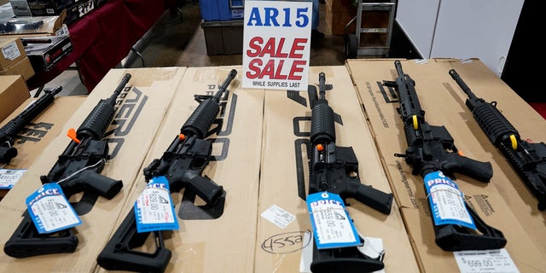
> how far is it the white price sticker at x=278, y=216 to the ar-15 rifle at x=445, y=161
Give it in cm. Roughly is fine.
43
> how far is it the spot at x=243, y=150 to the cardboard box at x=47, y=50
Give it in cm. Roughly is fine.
98
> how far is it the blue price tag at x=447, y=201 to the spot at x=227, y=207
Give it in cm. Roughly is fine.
48
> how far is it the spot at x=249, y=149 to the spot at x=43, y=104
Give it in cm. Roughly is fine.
77
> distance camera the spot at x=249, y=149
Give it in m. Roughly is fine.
1.17
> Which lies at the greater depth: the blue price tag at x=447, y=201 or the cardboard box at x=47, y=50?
cardboard box
